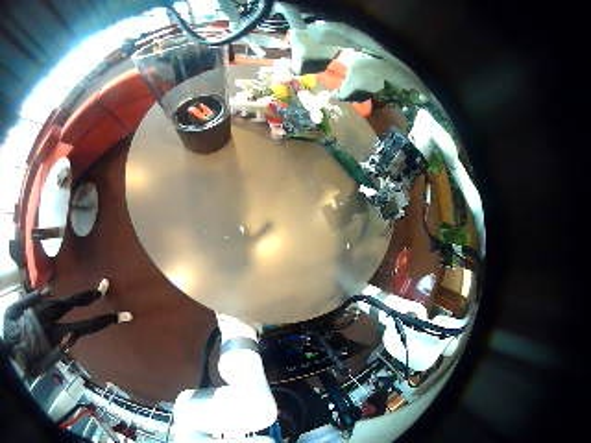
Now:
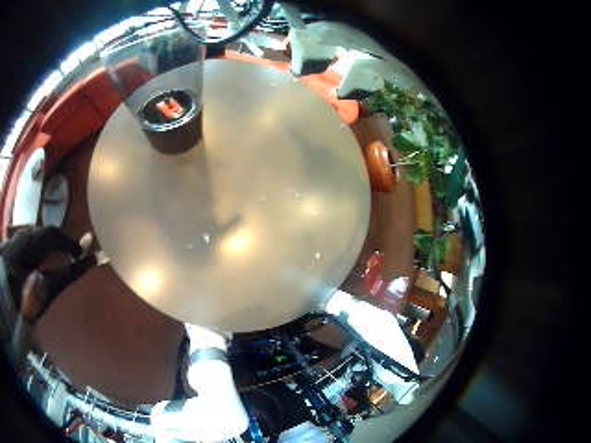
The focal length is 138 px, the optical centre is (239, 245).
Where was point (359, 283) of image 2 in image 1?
[388, 280]
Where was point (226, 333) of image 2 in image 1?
[256, 326]
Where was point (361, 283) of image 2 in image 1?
[390, 281]
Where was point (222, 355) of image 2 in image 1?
[253, 345]
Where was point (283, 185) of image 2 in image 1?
[310, 181]
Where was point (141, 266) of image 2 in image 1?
[177, 258]
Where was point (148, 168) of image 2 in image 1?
[183, 170]
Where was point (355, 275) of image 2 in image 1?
[384, 272]
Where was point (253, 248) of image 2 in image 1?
[285, 242]
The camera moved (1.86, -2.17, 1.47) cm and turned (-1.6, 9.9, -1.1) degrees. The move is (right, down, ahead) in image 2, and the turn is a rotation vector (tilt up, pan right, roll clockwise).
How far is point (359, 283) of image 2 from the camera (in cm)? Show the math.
Same point in image 1: (388, 280)
Lens distortion: too large to triangulate
Estimated depth ≈ 155.7 cm
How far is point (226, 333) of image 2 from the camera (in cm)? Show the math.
Same point in image 1: (256, 326)
Lens distortion: too large to triangulate
Estimated depth ≈ 32.2 cm
